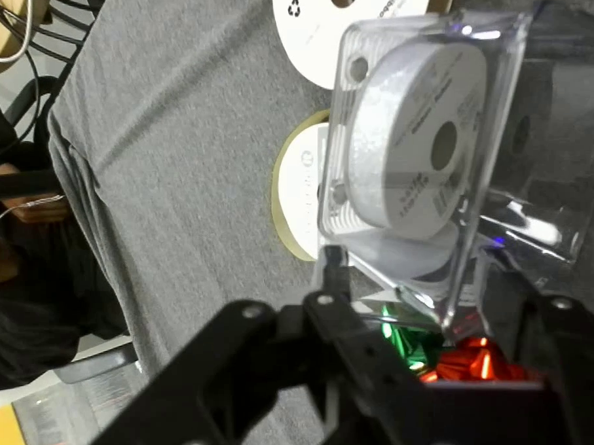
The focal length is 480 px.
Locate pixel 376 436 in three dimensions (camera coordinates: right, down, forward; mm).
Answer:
(13, 35, 77)

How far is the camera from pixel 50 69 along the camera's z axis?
0.902 meters

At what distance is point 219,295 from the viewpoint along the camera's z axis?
412mm

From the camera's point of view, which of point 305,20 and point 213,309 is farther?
point 213,309

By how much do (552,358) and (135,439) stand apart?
80 mm

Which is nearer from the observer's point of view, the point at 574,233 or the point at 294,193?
the point at 574,233

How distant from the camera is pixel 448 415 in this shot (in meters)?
0.076

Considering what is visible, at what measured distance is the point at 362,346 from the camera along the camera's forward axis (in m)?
0.097

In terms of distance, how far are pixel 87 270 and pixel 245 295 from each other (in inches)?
23.23

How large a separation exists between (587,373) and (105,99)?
47.4 centimetres

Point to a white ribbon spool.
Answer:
[414, 167]

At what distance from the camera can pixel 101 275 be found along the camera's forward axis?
0.854m

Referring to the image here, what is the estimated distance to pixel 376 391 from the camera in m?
0.083

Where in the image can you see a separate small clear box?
(496, 138)

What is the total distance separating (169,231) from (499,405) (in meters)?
0.390

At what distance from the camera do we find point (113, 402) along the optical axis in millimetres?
2525

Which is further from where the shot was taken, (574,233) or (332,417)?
(574,233)

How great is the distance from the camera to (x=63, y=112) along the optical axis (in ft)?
1.758

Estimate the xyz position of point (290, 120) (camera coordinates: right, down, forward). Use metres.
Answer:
(-0.004, -0.066, 0.315)
